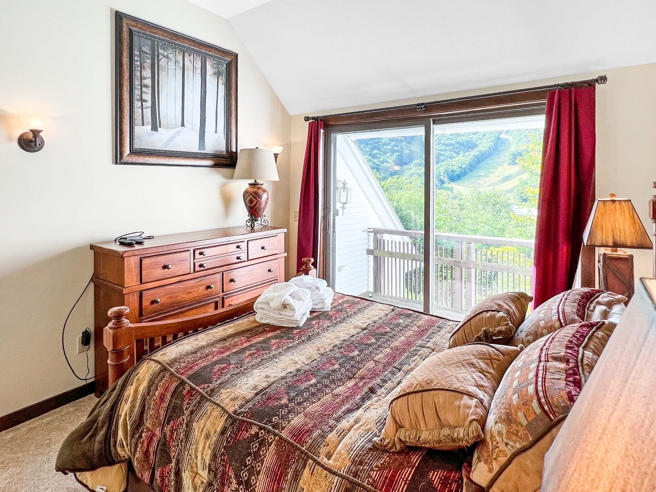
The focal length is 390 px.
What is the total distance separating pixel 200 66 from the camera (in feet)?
10.9

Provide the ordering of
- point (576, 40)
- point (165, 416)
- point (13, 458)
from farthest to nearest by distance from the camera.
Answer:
point (576, 40) → point (13, 458) → point (165, 416)

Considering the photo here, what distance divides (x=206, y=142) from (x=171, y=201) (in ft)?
1.99

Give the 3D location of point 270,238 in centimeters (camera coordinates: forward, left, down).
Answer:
(349, 51, -7)

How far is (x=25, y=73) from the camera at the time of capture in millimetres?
2383

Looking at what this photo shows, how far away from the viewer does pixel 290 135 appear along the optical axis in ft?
14.2

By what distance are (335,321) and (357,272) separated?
205 centimetres

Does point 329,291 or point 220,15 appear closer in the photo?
point 329,291

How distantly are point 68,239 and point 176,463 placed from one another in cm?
192

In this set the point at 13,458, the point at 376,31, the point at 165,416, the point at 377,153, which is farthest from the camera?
the point at 377,153

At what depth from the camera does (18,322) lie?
2.45 metres

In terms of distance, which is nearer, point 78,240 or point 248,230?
point 78,240

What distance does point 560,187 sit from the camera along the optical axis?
2.73m

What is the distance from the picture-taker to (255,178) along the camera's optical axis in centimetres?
341

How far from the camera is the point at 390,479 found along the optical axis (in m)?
1.00

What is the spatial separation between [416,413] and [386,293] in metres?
3.00

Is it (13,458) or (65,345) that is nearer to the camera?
(13,458)

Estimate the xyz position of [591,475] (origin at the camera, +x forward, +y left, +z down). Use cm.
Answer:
(34, -23, 20)

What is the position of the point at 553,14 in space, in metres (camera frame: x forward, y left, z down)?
(2.48, -1.42, -1.46)

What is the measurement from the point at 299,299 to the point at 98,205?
1.68 meters

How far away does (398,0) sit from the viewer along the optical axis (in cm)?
277

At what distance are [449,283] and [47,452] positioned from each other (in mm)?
3180

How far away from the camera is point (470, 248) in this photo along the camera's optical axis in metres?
3.54
